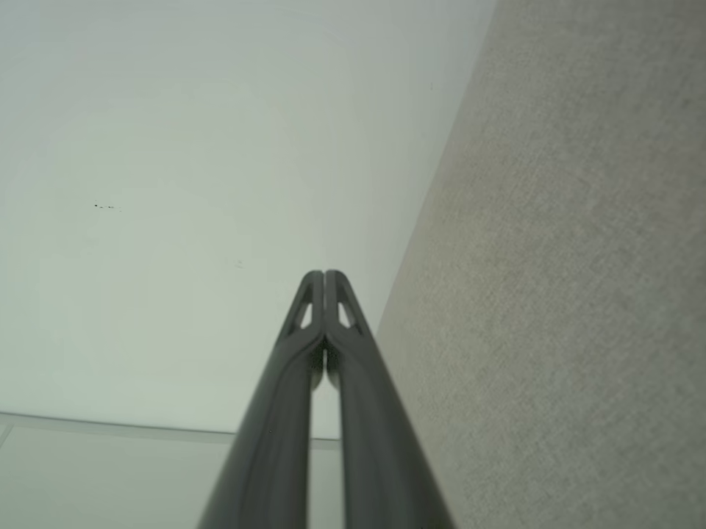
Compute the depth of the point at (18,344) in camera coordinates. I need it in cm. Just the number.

73.7

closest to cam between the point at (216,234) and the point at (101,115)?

point at (101,115)

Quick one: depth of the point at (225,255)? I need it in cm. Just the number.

67.6

